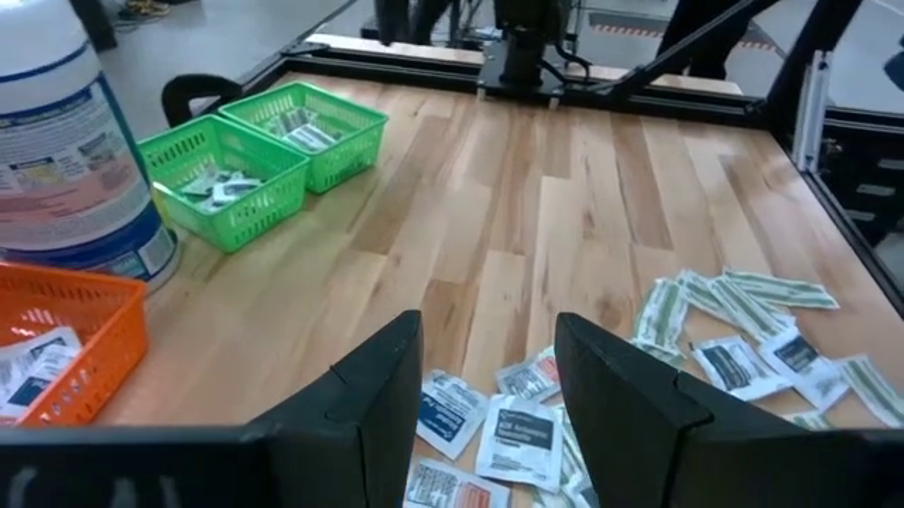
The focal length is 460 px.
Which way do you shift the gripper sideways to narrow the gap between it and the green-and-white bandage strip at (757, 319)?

right

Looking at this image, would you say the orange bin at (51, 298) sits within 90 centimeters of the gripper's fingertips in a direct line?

yes

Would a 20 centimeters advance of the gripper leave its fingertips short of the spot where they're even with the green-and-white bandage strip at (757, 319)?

yes

